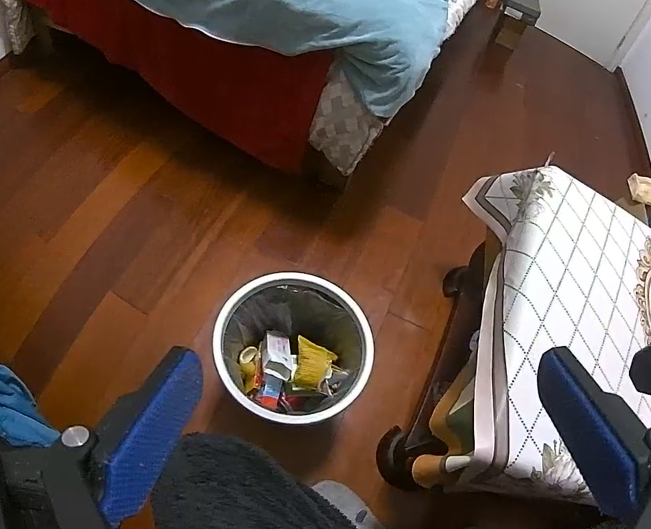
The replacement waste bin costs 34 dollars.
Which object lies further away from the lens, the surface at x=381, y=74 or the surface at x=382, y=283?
The surface at x=382, y=283.
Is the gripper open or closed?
The gripper is open.
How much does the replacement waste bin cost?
34 dollars
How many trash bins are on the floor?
There is one trash bin.
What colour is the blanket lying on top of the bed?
Light blue
